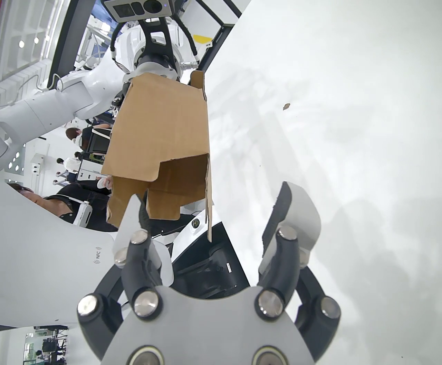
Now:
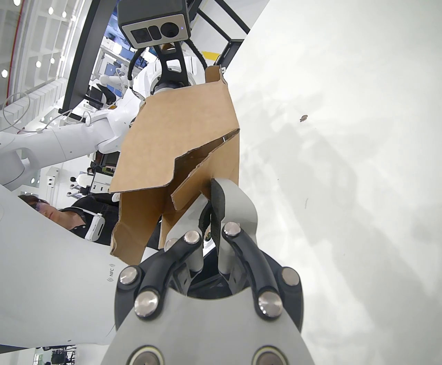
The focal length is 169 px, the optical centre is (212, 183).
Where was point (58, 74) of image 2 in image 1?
[43, 55]
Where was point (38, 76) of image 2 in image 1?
[21, 57]
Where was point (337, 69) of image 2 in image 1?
[324, 56]
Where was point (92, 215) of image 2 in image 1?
[79, 203]
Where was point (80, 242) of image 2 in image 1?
[68, 227]
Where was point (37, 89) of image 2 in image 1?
[20, 70]
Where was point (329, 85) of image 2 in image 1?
[316, 72]
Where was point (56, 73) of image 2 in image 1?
[41, 54]
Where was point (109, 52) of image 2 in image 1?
[97, 32]
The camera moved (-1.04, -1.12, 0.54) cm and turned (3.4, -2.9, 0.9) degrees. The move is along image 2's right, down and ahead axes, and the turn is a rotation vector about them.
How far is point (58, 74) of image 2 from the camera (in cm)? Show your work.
Same point in image 1: (43, 55)
Lens distortion: too large to triangulate
Depth by eye ~ 410.0 cm
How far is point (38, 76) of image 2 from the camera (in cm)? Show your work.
Same point in image 1: (21, 57)
Lens distortion: too large to triangulate
Depth by eye ~ 373.3 cm
